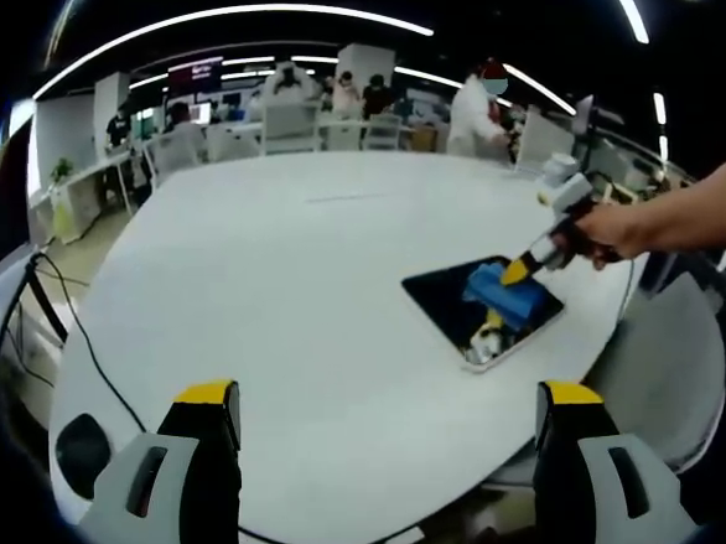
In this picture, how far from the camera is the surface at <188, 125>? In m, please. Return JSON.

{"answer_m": 1.52}

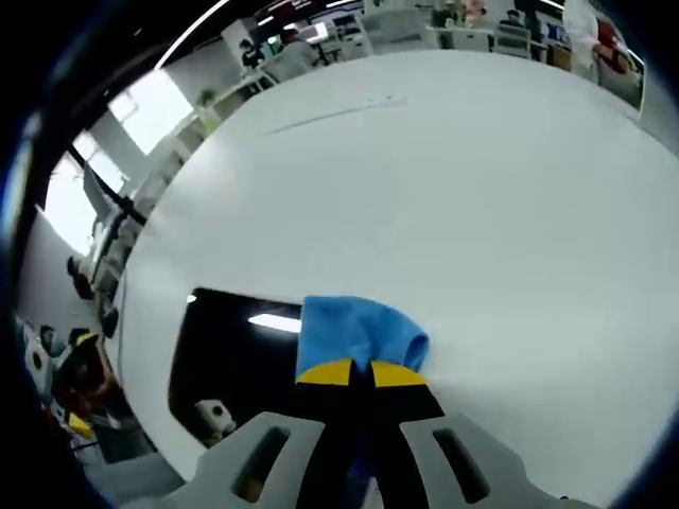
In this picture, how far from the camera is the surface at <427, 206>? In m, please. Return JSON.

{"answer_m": 0.18}

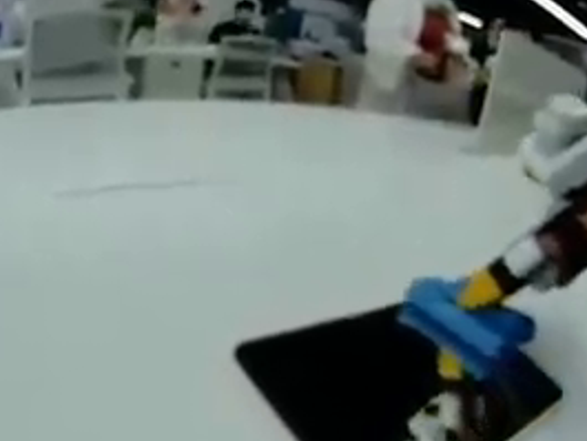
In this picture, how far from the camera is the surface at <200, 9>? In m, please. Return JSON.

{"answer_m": 4.47}

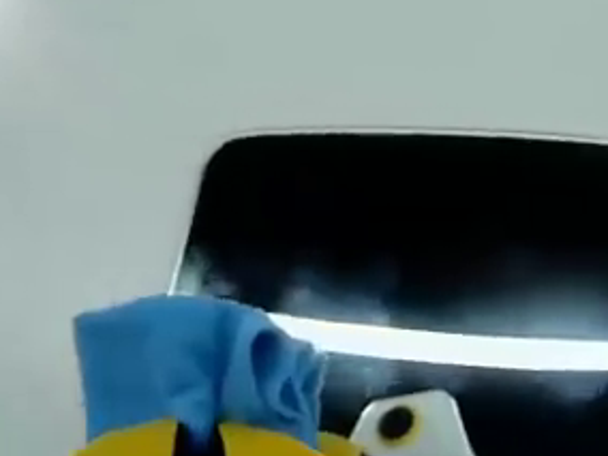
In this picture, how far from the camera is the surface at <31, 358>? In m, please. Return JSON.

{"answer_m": 0.16}

